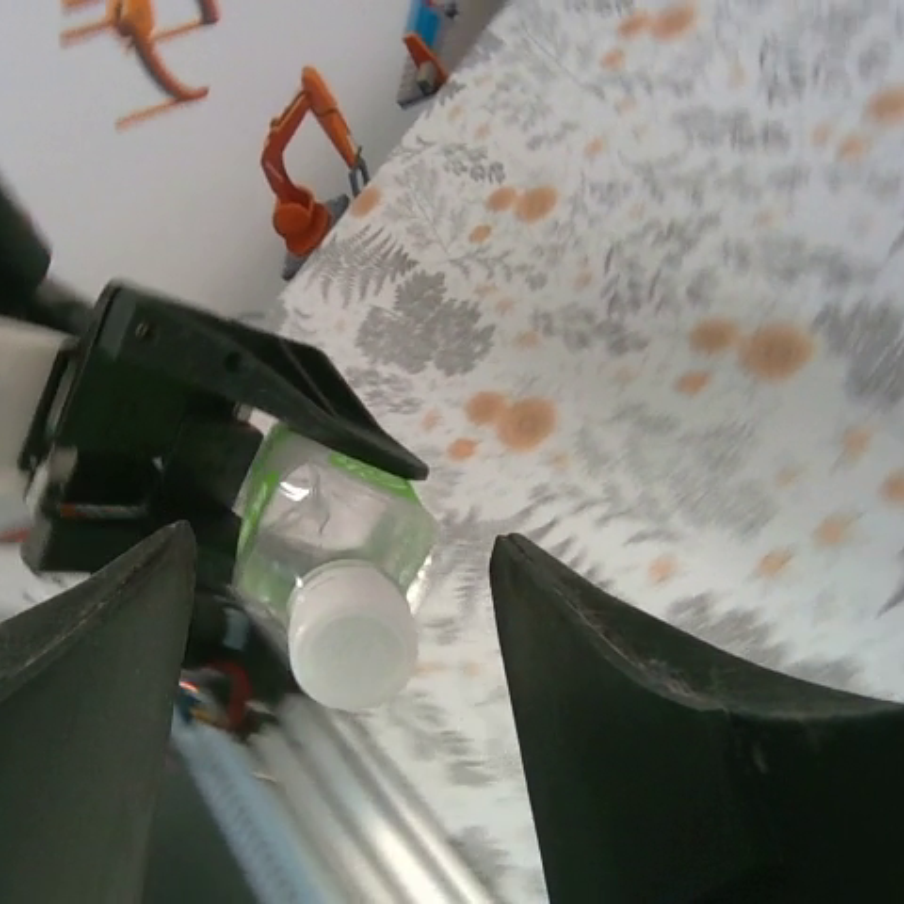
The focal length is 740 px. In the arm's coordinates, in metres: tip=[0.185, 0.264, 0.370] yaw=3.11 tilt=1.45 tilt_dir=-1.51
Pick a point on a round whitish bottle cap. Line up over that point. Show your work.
Round whitish bottle cap: at (353, 629)
Spot straight below the gripper: (732, 768)
Error right in the image ≈ -0.022 m
Error up in the image ≈ -0.005 m (measured in the arm's xy plane; from this camera angle, the point appears above the landing spot)
Image right, in the arm's axes = (cos(yaw), sin(yaw)) = (cos(3.11), sin(3.11)) = (-1.000, 0.032)
Image up, in the arm's axes = (-sin(yaw), cos(yaw)) = (-0.032, -1.000)
Move = error right × image right + error up × image up = -0.022 × (-1.000, 0.032) + (-0.005) × (-0.032, -1.000) = (0.022, 0.004) m
Target = tip + move = (0.185, 0.264) + (0.022, 0.004) = (0.207, 0.268) m
Distance to move = √(0.022² + 0.004²) = 0.022 m
Already lined up (within 0.02 m)? 0.022 ≥ 0.02, so no
